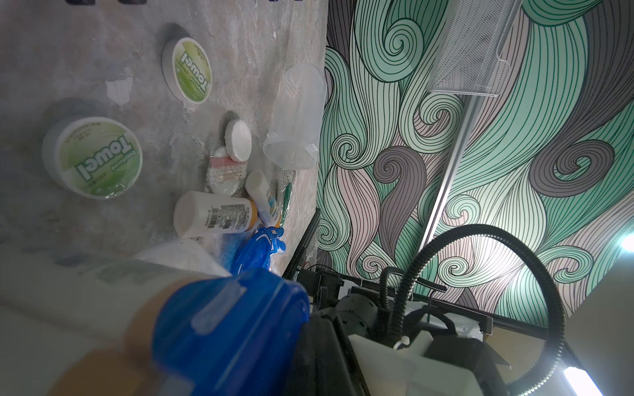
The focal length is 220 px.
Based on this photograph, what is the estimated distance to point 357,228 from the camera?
0.879m

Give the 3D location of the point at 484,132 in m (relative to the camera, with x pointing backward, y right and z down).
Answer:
(-0.644, 0.501, -0.189)

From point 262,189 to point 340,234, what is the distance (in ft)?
2.127

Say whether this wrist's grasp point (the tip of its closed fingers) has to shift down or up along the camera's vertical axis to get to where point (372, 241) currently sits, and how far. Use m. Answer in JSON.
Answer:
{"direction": "down", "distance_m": 0.095}

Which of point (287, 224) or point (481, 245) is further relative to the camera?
point (481, 245)

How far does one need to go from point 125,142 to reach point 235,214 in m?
0.121

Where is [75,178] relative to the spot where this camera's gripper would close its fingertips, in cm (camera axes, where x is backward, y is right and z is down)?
(-2.6, -13.0, -6.3)

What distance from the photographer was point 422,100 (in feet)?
2.126

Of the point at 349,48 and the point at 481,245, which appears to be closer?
the point at 349,48

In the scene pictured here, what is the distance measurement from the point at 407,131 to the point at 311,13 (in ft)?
1.392

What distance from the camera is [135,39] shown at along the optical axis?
0.142m

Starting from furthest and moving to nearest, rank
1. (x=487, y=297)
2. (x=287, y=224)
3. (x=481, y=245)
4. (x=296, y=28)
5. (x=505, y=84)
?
(x=487, y=297)
(x=481, y=245)
(x=505, y=84)
(x=287, y=224)
(x=296, y=28)

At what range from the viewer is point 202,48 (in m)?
0.194

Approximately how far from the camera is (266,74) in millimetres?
304

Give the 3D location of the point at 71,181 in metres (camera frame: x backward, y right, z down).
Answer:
(-0.120, -0.130, -0.011)

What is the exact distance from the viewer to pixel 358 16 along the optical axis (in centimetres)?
60.0

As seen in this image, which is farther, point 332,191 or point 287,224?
point 332,191

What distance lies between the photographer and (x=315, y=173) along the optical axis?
2.283 ft

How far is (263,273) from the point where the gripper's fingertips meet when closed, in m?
0.030

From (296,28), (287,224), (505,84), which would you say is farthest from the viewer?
(505,84)

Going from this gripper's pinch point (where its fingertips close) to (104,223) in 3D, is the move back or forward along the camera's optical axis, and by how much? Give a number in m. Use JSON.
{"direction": "forward", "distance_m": 0.050}

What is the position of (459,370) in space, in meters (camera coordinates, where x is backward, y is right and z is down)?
(-0.113, 0.075, 0.080)

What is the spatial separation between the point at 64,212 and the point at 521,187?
0.959 metres

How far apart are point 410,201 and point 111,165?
2.628 feet

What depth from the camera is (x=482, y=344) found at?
0.123 m

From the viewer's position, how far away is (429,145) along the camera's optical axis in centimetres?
69.4

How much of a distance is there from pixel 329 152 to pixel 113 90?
2.209 feet
